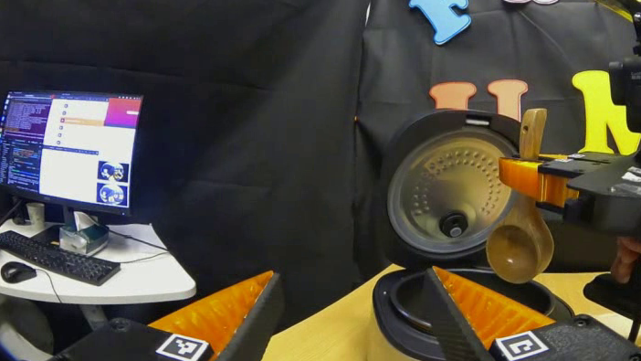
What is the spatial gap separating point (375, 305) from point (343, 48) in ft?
3.189

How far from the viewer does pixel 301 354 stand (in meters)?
0.328

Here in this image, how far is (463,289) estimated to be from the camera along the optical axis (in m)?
0.114

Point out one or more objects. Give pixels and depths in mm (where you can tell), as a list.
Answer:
- open rice cooker [423,334]: 196 mm
- wooden spoon [522,232]

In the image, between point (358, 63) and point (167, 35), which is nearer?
point (167, 35)

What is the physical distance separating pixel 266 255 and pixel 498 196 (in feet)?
2.427

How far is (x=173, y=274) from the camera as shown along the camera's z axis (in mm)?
458

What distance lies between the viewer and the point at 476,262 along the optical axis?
34.9 cm

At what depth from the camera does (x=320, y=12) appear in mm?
878

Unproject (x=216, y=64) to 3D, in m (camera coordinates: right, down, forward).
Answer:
(-0.312, -0.370, 0.741)

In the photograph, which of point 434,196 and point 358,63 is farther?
point 358,63

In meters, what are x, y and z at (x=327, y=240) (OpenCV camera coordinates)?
(0.020, 0.230, 0.950)

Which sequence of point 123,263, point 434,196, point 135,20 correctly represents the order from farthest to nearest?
point 135,20
point 123,263
point 434,196

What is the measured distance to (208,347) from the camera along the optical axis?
2.89 inches

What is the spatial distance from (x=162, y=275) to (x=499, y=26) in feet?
3.687

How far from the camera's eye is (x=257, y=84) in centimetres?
83.3

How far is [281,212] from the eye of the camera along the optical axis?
2.953ft

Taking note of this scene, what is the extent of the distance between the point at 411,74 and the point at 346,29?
1.077 ft
